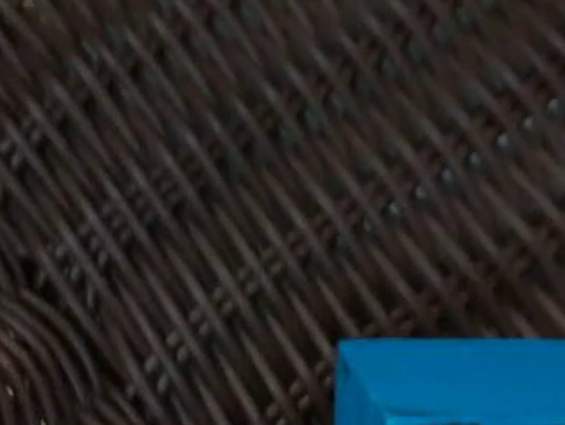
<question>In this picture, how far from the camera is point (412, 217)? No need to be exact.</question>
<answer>7 in</answer>
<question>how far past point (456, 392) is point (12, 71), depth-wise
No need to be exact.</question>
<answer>3 in</answer>
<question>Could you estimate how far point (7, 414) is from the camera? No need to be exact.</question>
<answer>6 in</answer>
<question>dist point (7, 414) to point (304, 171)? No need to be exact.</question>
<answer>3 in</answer>
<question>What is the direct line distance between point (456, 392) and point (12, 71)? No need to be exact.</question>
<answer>4 in</answer>
